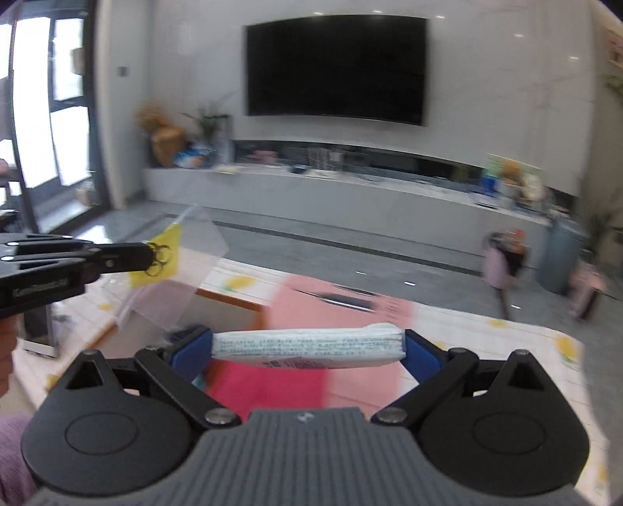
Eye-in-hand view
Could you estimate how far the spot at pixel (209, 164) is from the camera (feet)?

That's 7 ft.

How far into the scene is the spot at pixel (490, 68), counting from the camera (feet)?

Close to 4 ft.

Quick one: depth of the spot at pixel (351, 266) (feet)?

Looks like 5 ft.

